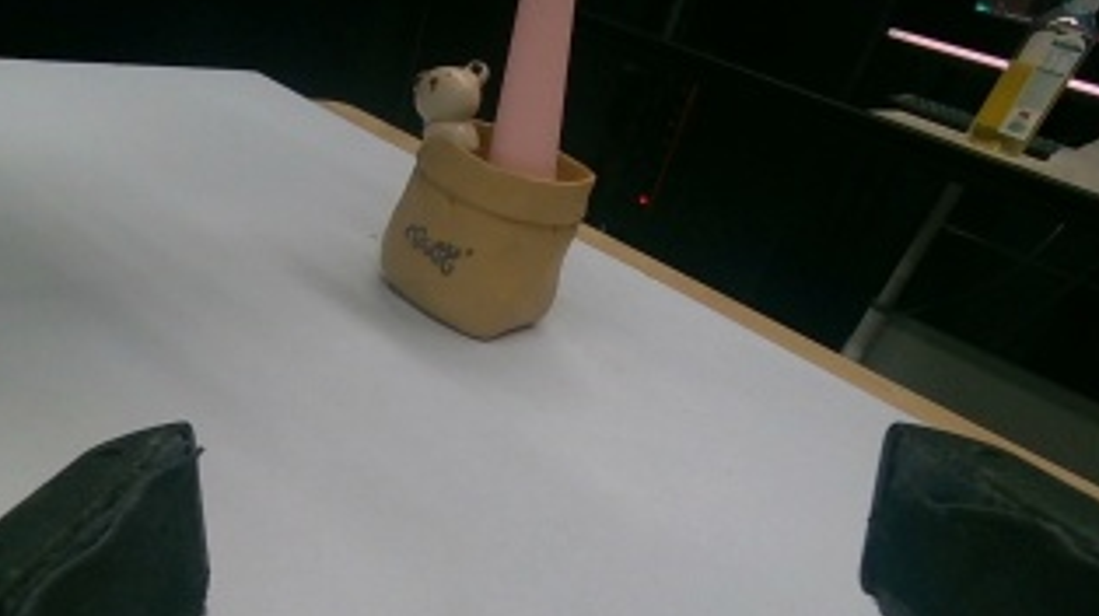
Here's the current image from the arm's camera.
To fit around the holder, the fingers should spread 7.5 centimetres.
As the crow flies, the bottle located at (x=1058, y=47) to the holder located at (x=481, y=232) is 117.3 centimetres.
